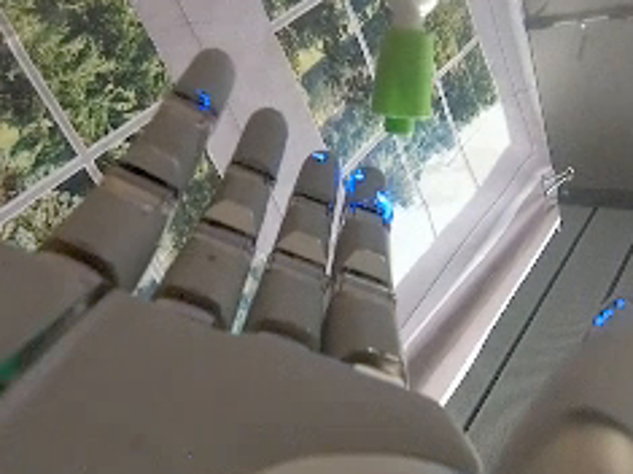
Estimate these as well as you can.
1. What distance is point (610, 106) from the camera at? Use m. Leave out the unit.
2.381
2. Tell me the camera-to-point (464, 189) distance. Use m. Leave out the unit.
1.050
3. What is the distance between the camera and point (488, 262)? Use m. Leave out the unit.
1.129
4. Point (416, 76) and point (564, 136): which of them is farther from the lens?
point (564, 136)
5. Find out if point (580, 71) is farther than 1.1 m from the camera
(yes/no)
Yes.
